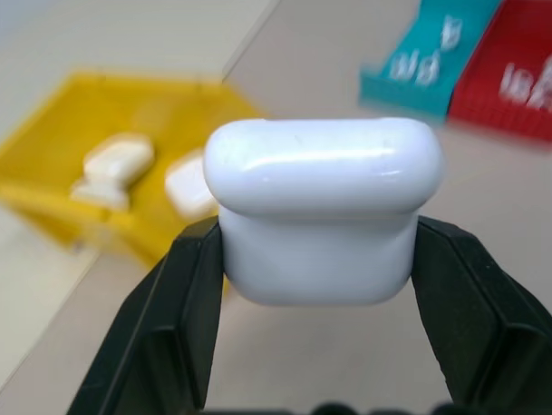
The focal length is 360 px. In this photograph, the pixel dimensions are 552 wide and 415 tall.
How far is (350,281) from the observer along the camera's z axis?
0.088m

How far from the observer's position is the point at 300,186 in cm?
7.4

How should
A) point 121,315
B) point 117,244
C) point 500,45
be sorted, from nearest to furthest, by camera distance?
point 121,315 → point 117,244 → point 500,45

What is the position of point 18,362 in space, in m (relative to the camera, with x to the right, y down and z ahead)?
(-0.147, 0.089, 0.204)

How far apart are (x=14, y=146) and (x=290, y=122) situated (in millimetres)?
225

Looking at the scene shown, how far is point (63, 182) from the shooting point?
10.05 inches

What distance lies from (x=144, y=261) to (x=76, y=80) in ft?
0.485

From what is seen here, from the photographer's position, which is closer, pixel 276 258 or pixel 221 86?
pixel 276 258

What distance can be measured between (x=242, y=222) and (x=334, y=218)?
22 mm

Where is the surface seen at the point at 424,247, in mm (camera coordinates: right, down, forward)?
(36, 10, 87)

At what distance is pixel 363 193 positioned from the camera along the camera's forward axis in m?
0.073

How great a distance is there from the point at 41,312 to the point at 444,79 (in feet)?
1.110

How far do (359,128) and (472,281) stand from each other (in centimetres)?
3.8

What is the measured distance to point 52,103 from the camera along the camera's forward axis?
0.248 m

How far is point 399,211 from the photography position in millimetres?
77

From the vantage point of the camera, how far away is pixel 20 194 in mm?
204

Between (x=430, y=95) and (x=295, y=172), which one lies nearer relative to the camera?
(x=295, y=172)

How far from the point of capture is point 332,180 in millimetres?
73

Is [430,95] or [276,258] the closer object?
[276,258]

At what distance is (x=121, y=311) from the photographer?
65 mm

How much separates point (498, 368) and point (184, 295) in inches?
2.29

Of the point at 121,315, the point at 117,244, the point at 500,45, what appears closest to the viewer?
the point at 121,315

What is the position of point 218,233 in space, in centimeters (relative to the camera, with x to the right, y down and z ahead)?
(-1.4, 0.7, 9.0)
